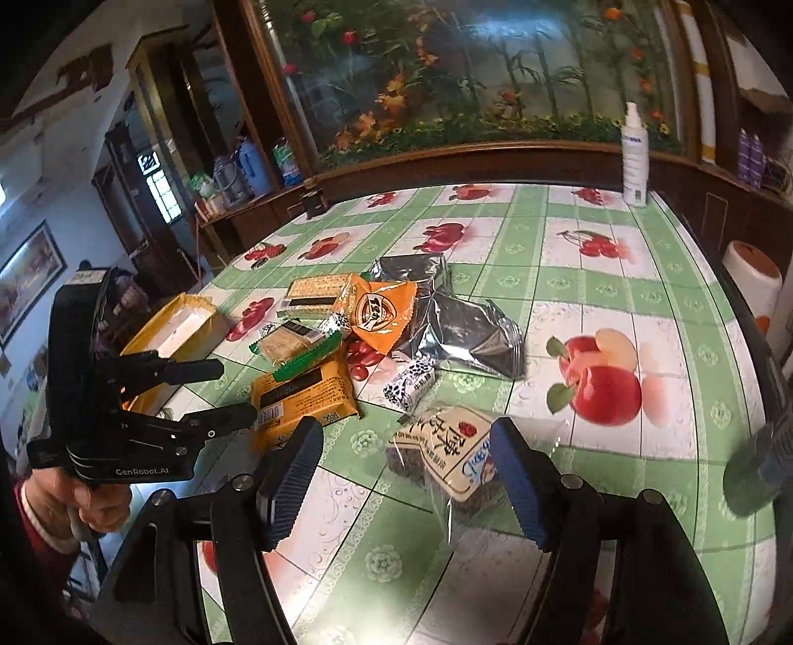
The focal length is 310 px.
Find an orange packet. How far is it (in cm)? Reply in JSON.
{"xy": [378, 310], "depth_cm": 26.4}
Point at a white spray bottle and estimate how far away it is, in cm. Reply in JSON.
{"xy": [634, 151], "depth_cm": 28.7}
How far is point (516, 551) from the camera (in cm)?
12.2
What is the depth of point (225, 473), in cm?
20.0
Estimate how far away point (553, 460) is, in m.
0.152
